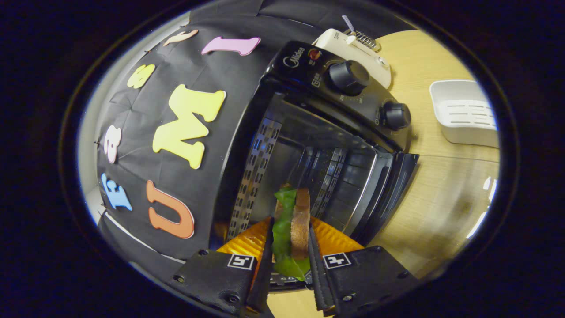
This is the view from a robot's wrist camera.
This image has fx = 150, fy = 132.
1. Kindly provide the distance between the surface at <217, 147> and the surface at <202, 253>. In cm, please. Number only.
49.6
2. Point to a sandwich, then give the depth in cm.
<291, 221>, 11.2 cm
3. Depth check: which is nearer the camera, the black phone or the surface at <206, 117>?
can't see any black phone
4. What distance separates the surface at <263, 244> from the surface at <192, 219> (cm)? Number only.
62.6
